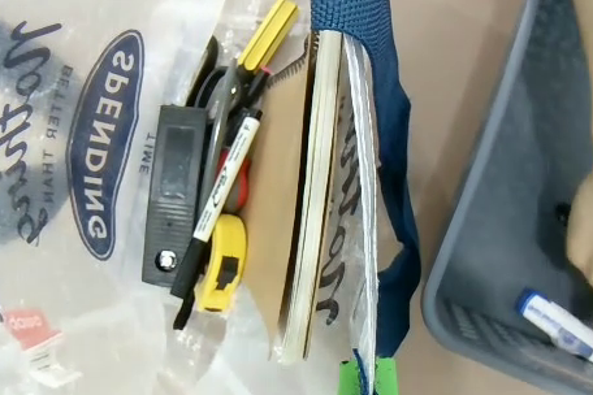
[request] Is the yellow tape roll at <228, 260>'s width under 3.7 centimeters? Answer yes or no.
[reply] yes
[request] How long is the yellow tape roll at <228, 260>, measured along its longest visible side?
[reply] around 6.4 centimeters
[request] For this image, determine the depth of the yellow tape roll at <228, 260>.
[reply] around 29.3 centimeters
